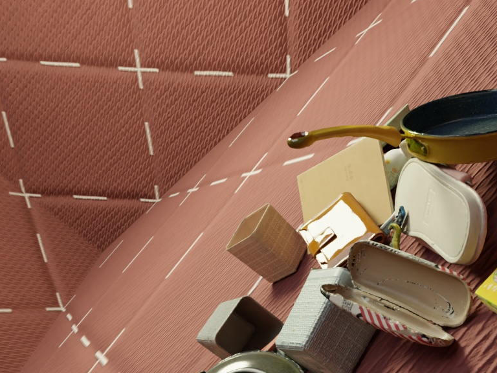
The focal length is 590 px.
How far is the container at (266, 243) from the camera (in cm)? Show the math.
Opposite edges: (242, 219), (295, 272)
Actual size: about 13.5 cm
Apparent size = sqrt((295 - 242)^2 + (272 - 219)^2) = 75 px
Distance = focal length * actual size / apparent size = 590 * 13.5 / 75 = 106.2 cm
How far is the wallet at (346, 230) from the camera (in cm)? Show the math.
Opposite edges: (309, 254), (365, 210)
Actual size: about 11.0 cm
Apparent size = sqrt((365 - 309)^2 + (254 - 210)^2) = 71 px
Distance = focal length * actual size / apparent size = 590 * 11.0 / 71 = 91.4 cm
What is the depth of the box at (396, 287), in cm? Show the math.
Opposite edges: (320, 287), (454, 341)
Actual size: about 15.7 cm
Apparent size = sqrt((454 - 320)^2 + (341 - 287)^2) = 144 px
Distance = focal length * actual size / apparent size = 590 * 15.7 / 144 = 64.3 cm
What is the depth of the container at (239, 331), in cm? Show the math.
Opposite edges: (260, 304), (219, 357)
Actual size: about 10.7 cm
Apparent size = sqrt((260 - 219)^2 + (357 - 304)^2) = 67 px
Distance = focal length * actual size / apparent size = 590 * 10.7 / 67 = 94.2 cm
